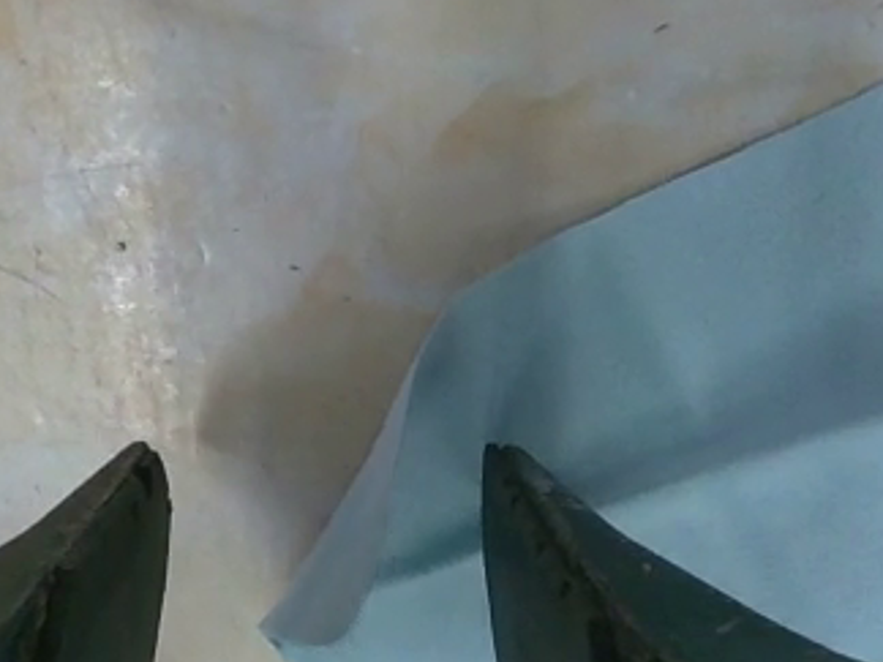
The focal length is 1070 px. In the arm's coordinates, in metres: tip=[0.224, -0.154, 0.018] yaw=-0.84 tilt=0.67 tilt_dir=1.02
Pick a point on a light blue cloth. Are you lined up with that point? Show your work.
Light blue cloth: pixel (854, 366)
Spot straight below the gripper: (338, 458)
Error right in the image ≈ 0.068 m
Error up in the image ≈ 0.017 m
Image right, in the arm's axes = (cos(yaw), sin(yaw)) = (cos(-0.84), sin(-0.84)) = (0.667, -0.745)
Image up, in the arm's axes = (-sin(yaw), cos(yaw)) = (0.745, 0.667)
Move = error right · image right + error up · image up = 0.068 · (0.667, -0.745) + 0.017 · (0.745, 0.667) = (0.058, -0.039) m
Goal = tip + move = (0.224, -0.154) + (0.058, -0.039) = (0.282, -0.193) m
Distance to move = √(0.058² + (-0.039)²) = 0.070 m
Lined up (within 0.02 m)? 0.070 ≥ 0.02, so no
